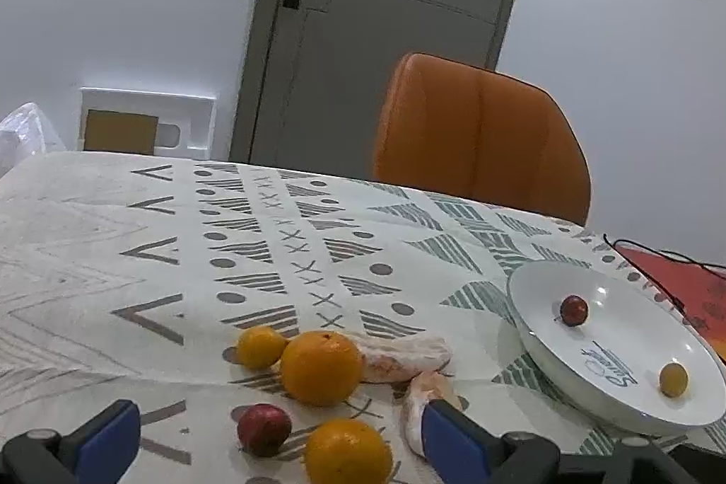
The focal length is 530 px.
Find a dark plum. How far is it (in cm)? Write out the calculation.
Position in the image: (263, 428)
Edges: (235, 430), (291, 430)
Apparent size = 291 - 235 = 56 px
Actual size ≈ 2.6 cm
Depth = focal length × actual size / apparent size = 530 × 2.6 / 56 = 24.6 cm
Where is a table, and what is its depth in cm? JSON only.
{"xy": [7, 292], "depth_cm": 29.9}
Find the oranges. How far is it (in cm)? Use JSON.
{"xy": [348, 458], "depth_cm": 21.1}
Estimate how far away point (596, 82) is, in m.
1.20
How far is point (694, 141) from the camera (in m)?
0.87
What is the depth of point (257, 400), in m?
0.27
